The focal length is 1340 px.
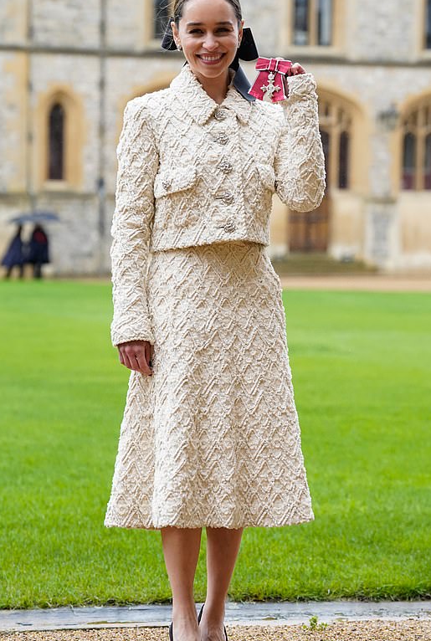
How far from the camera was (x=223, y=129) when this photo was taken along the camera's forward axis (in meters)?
3.90

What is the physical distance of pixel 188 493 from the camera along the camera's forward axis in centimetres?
372

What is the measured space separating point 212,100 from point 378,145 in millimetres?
29696

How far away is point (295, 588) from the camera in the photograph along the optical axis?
186 inches

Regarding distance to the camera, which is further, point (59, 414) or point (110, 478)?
point (59, 414)

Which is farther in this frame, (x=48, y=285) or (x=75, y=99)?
(x=75, y=99)

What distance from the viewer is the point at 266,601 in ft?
15.3

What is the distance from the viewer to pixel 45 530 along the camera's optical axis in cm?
565

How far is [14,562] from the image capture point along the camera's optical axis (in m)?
5.09

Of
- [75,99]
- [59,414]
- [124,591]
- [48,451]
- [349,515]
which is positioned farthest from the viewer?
[75,99]

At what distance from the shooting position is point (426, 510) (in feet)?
20.0

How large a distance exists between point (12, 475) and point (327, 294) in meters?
16.7

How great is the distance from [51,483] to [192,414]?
304 centimetres

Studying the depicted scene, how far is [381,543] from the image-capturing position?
5491 mm

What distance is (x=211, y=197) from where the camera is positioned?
3849mm

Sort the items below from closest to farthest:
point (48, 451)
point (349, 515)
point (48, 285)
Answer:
1. point (349, 515)
2. point (48, 451)
3. point (48, 285)

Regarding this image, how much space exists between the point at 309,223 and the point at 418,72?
4.58 metres

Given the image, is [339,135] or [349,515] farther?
[339,135]

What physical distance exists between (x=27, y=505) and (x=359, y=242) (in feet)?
91.2

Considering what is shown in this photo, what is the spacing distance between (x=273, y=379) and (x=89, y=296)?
18.4 meters

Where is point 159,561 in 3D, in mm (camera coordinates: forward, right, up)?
(5177, -217, -931)

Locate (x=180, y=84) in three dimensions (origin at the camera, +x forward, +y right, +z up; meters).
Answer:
(3.96, -0.10, 0.70)

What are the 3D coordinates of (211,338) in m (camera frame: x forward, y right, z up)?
(3.81, -0.01, -0.05)
